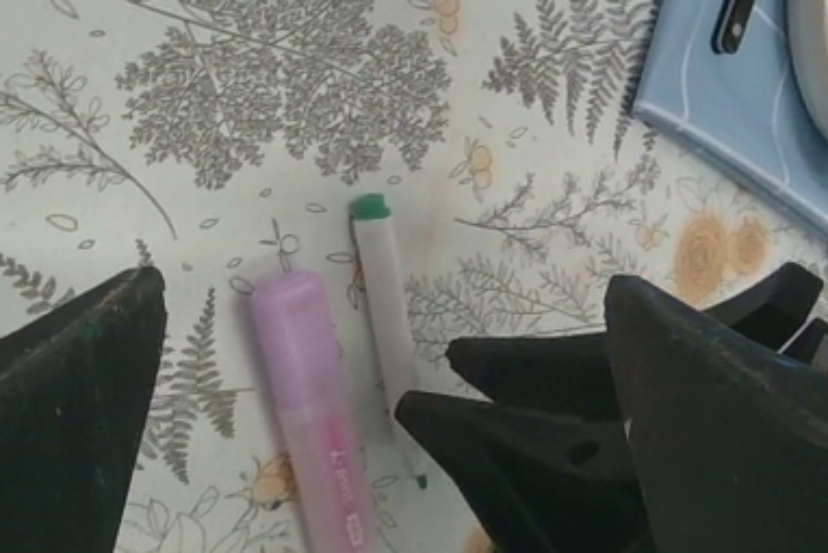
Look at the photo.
> Lateral shift needed to align the end effector with the pink-lilac pen seen at 293,324 (centimeters)? A rough figure will do.
3 left
> how far forward along the tool axis is the whitish pen seen at 371,217 relative to the finger tips
In centimeters, please. A rough figure will do. Digits only.
10
> Need depth of the pink-lilac pen seen at 293,324 from the camera. In centimeters, please. A rough figure will do. Digits only.
26
